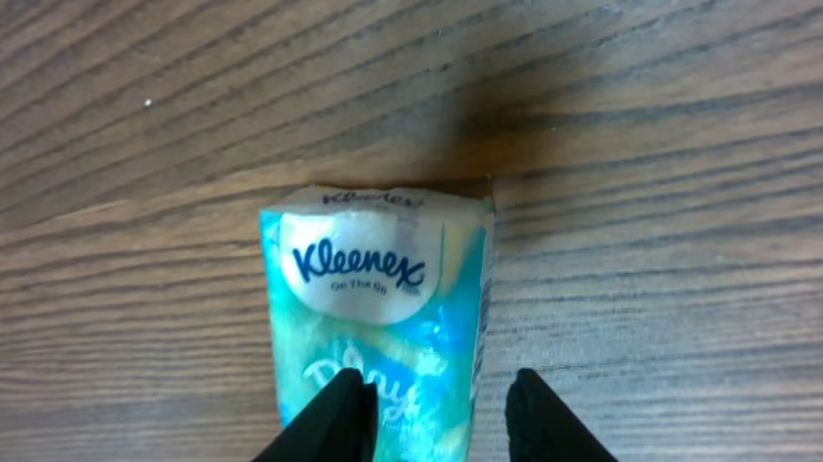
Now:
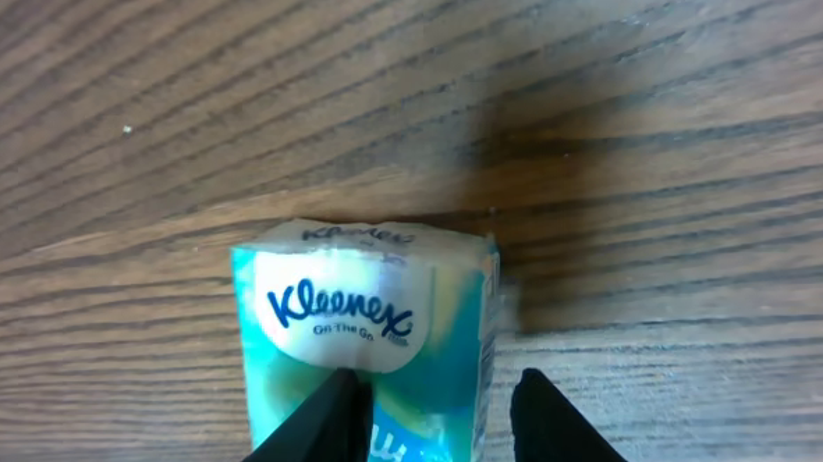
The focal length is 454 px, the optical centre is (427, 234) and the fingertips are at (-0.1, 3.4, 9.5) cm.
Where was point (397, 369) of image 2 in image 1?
[409, 316]
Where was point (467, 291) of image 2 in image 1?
[471, 245]
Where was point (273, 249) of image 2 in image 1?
[297, 212]
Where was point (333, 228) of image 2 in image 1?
[348, 194]
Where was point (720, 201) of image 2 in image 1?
[685, 167]
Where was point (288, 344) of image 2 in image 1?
[310, 298]
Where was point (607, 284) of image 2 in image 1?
[588, 240]
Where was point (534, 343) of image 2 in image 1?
[523, 292]
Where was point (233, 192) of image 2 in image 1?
[251, 161]
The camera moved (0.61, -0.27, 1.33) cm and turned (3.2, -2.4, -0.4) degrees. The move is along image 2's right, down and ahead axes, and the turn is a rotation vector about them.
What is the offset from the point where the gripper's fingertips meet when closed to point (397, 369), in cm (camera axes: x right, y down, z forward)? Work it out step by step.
Match in image 1: (409, 316)
Lens distortion: small
Without the rotation = (409, 316) rotated by (-3.2, 2.4, 0.4) degrees = (427, 342)
Shift in x = 427 - 397 = 30 px
Pixels from centre = 427 - 427 = 0 px
Depth = (focal length × move right - pixels from centre × move ahead) / shift = (454 × 0.61 - 0 × 1.33) / 30 = (276.94 - 0) / 30 = 276.94 / 30 = 9.2 cm
Right of the camera = (x - centre x) × depth / focal length = (397 - 427) × 9.2 / 454 = -0.6 cm
Down from the camera = (y - centre y) × depth / focal length = (369 - 234) × 9.2 / 454 = 2.7 cm
Offset = (right, down, depth) - fingertips = (-0.6, 2.7, 9.2) - (-0.1, 3.4, 9.5) = (-0.5, -0.7, -0.3) cm
Is that point where the fingertips would close? yes
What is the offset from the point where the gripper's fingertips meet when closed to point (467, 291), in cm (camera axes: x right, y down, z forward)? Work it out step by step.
Match in image 1: (471, 245)
Lens distortion: small
Without the rotation = (471, 245) rotated by (-3.2, 2.4, 0.4) degrees = (490, 271)
Shift in x = 490 - 467 = 23 px
Pixels from centre = 490 - 427 = 63 px
Depth = (focal length × move right - pixels from centre × move ahead) / shift = (454 × 0.61 - 63 × 1.33) / 23 = (276.94 - 83.79) / 23 = 193.15 / 23 = 8.4 cm
Right of the camera = (x - centre x) × depth / focal length = (467 - 427) × 8.4 / 454 = 0.7 cm
Down from the camera = (y - centre y) × depth / focal length = (291 - 234) × 8.4 / 454 = 1.1 cm
Offset = (right, down, depth) - fingertips = (0.7, 1.1, 8.4) - (-0.1, 3.4, 9.5) = (0.8, -2.3, -1.1) cm
Is that point where the fingertips would close? no
